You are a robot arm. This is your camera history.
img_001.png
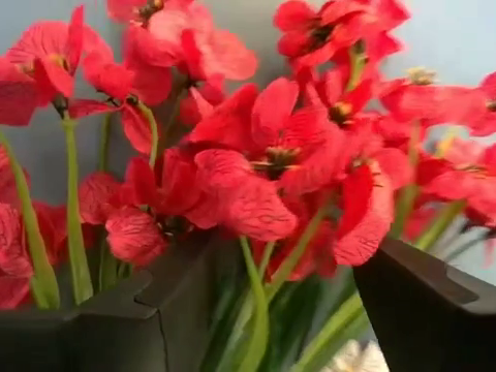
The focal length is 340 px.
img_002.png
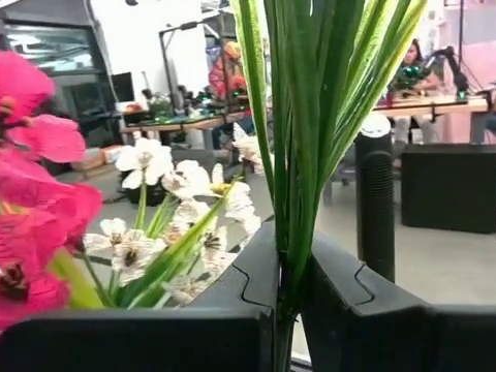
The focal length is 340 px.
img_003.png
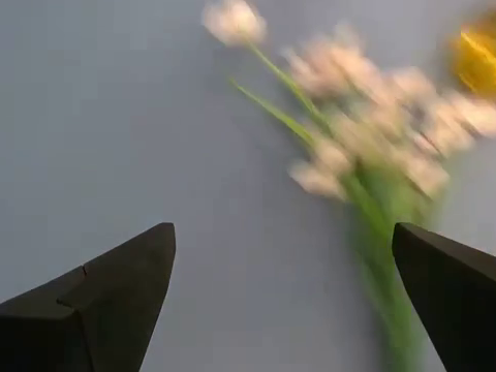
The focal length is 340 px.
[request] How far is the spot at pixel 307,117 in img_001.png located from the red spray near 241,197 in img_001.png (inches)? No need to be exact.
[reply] 1
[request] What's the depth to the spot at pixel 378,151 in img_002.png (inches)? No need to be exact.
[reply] 44
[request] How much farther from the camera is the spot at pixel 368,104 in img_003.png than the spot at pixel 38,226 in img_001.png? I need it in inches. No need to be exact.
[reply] 4
